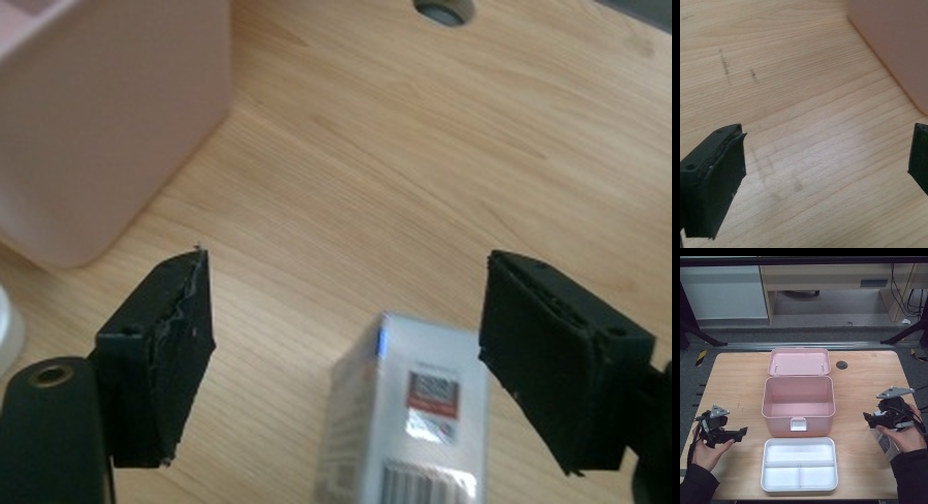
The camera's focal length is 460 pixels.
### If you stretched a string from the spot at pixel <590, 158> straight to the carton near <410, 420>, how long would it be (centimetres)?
approximately 25.0 centimeters

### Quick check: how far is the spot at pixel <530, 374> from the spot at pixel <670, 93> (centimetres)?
approximately 36.0 centimeters

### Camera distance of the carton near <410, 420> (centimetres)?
approximately 13.4 centimeters

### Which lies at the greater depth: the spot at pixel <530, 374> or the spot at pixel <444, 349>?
the spot at pixel <444, 349>

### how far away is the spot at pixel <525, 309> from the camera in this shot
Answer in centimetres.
approximately 8.6 centimeters

